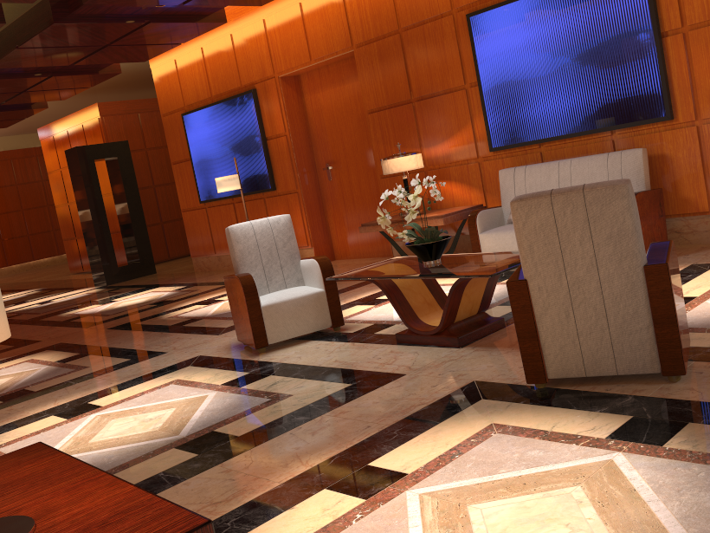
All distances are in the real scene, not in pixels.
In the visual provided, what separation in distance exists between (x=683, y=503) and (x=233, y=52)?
9765mm

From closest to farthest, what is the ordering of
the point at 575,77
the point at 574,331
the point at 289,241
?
the point at 574,331 < the point at 289,241 < the point at 575,77

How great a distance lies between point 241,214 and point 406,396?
805 cm

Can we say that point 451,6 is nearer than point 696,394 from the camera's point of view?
No

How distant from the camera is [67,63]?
10.2m

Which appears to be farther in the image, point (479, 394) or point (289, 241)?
point (289, 241)

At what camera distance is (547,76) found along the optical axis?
7347mm

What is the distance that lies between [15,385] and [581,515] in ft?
17.4

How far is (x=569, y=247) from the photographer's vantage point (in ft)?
11.3

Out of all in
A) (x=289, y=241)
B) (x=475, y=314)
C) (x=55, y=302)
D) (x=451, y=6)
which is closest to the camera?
(x=475, y=314)

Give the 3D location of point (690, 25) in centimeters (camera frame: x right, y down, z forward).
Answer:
(285, -204, 633)

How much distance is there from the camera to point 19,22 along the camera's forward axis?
8619 mm

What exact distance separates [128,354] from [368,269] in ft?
8.41

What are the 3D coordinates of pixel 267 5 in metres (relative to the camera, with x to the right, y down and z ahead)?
(-1.17, -3.51, 10.23)

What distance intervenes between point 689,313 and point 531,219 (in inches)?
66.9

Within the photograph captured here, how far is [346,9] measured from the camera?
362 inches

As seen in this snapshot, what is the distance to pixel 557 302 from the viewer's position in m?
3.56

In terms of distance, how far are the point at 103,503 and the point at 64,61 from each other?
30.4 ft

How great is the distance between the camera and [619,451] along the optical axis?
2.89 metres

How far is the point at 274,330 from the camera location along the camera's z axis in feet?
19.1

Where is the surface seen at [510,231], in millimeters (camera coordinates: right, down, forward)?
(1487, -332, 7280)

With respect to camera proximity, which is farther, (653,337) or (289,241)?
(289,241)

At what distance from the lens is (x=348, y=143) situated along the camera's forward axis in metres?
10.2
